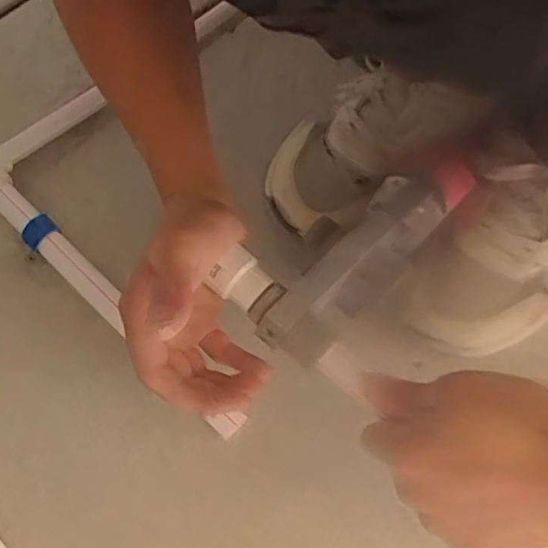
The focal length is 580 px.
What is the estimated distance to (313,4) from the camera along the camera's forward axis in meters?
0.315

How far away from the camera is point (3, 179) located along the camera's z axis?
1.701ft

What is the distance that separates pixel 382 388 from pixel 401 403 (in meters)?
0.014

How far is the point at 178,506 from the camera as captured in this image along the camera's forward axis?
0.431 m

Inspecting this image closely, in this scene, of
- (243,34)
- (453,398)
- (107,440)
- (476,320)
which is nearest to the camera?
(453,398)

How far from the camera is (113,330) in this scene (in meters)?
0.494

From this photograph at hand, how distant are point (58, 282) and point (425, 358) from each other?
0.325m

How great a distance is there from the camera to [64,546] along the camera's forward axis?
1.311 feet

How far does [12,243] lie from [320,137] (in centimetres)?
29.6

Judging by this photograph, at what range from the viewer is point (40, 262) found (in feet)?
1.675

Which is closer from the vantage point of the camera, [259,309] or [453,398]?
[453,398]

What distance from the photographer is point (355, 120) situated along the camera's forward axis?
53.4 centimetres

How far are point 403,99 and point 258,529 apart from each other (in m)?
0.361

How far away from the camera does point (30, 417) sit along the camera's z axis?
17.82 inches

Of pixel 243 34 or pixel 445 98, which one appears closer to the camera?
pixel 445 98

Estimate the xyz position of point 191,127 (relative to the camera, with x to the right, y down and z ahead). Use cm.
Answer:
(-5.6, -9.4, 39.1)

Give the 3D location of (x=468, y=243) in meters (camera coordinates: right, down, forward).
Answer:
(0.152, -0.021, 0.513)

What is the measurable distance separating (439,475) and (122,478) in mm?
245

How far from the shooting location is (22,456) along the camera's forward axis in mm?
434

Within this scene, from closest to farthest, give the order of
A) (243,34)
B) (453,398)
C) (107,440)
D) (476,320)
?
(453,398) < (107,440) < (476,320) < (243,34)

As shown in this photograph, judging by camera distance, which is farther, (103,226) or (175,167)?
(103,226)

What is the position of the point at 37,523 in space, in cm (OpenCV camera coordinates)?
(-18.2, 19.3, 40.6)

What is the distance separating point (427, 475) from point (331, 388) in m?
0.168
